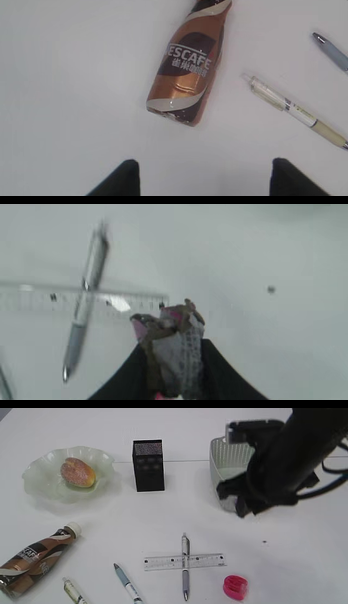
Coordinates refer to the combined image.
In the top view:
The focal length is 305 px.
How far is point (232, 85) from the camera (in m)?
0.35
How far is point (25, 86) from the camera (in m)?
0.35
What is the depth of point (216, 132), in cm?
34.8
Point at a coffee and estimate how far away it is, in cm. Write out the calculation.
Pixel: (189, 70)
Opposite edges: (174, 33), (221, 51)
Apparent span = sqrt((221 - 174)^2 + (51 - 33)^2) = 50 px
Physical span: about 5.1 cm
Depth = focal length * physical span / apparent span = 305 * 5.1 / 50 = 31.1 cm
